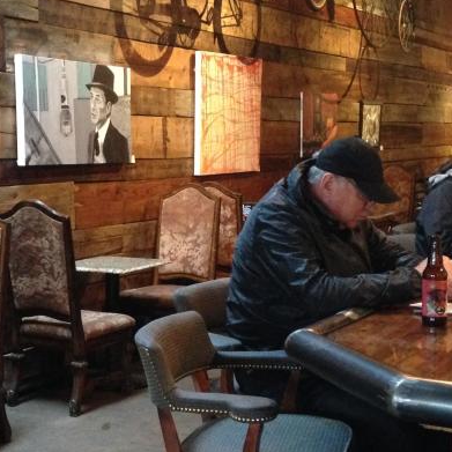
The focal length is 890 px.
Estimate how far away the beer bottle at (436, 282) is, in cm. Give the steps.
Edge pixels: (435, 236), (432, 327)
Real span ≈ 25.1 cm
Span in pixels = √((435 − 432)² + (327 − 236)²) = 91 px
Distance from the camera = focal length × real span ÷ span in pixels = 890 × 25.1 ÷ 91 = 245.5 cm
